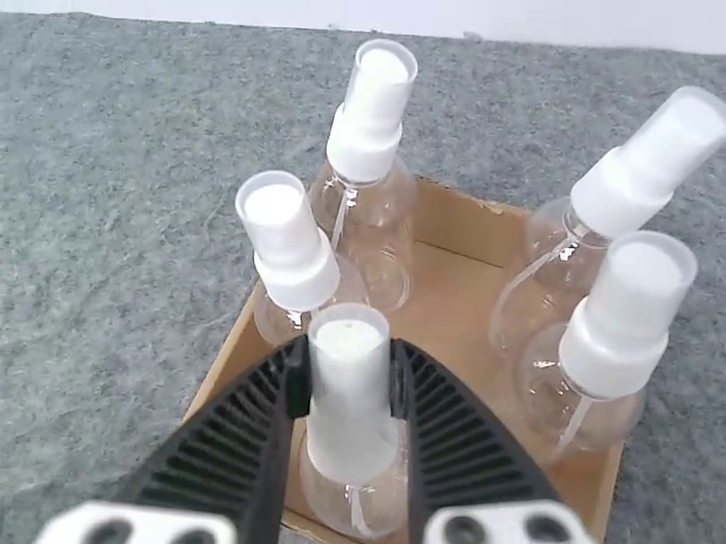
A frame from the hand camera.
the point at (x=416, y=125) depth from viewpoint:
12.9 in.
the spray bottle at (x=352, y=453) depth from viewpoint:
5.0 in.
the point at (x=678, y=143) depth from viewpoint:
5.2 in.
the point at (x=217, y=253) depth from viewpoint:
11.4 in.
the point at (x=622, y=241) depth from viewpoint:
4.5 in.
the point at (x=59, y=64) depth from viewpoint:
14.8 in.
